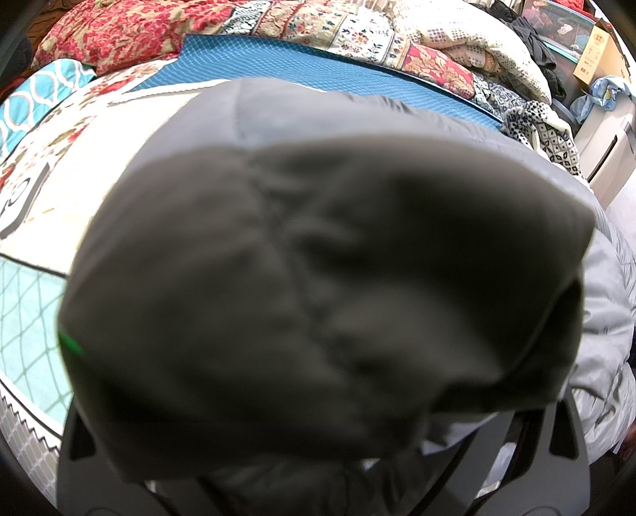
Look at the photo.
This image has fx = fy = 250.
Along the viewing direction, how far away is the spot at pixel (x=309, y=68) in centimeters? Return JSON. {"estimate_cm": 36.2}
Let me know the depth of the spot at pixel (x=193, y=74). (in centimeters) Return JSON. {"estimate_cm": 29.5}
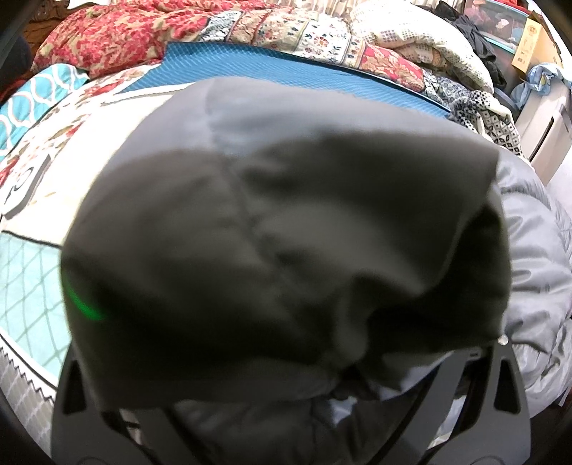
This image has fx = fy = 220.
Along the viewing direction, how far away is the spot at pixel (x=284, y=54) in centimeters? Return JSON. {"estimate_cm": 46.6}
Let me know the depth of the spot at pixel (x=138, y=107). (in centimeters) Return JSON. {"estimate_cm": 20.8}
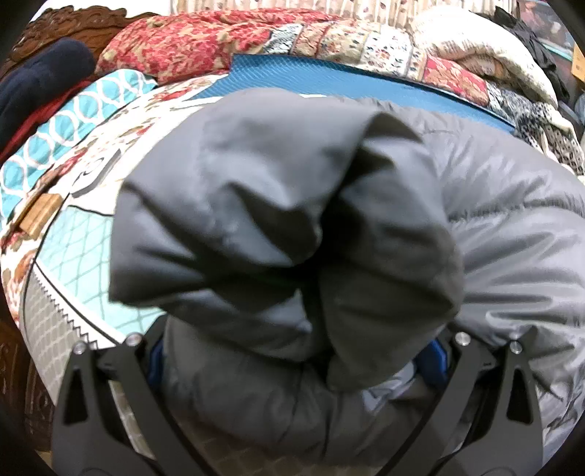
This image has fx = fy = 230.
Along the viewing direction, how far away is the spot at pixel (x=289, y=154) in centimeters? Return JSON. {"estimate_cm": 4.4}
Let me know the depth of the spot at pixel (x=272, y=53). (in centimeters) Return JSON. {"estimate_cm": 49.3}
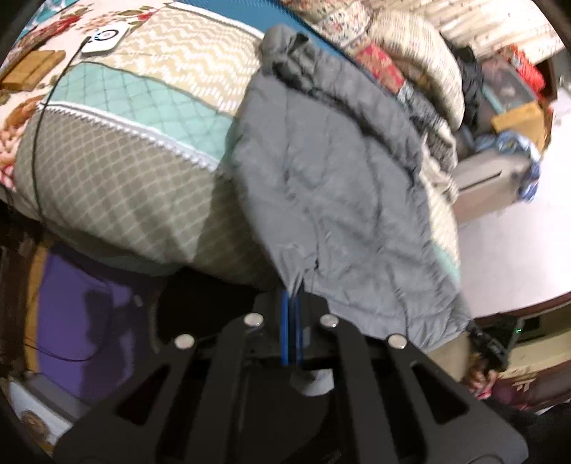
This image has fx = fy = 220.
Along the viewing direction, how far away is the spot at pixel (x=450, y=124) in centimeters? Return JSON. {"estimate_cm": 78.9}
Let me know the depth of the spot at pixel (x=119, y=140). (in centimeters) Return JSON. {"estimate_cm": 14.0}
